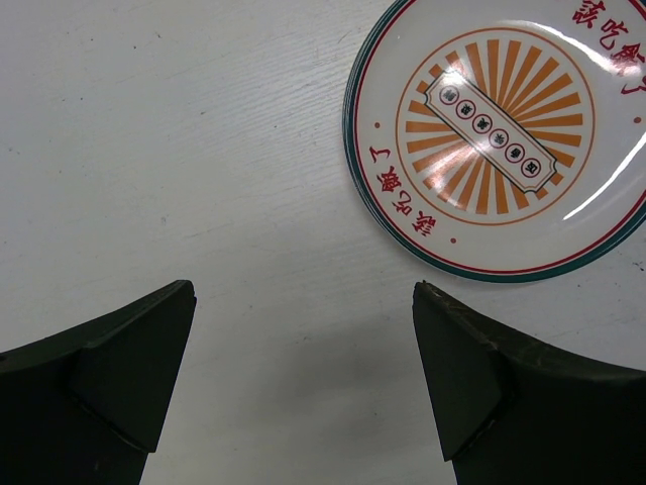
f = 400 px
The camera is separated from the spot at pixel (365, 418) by 266 millimetres.
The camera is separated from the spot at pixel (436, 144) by 238 millimetres.
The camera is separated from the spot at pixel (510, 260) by 236 millimetres.
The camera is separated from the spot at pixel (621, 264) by 240 millimetres.
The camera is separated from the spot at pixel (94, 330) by 94 millimetres.
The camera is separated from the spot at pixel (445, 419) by 112 millimetres.
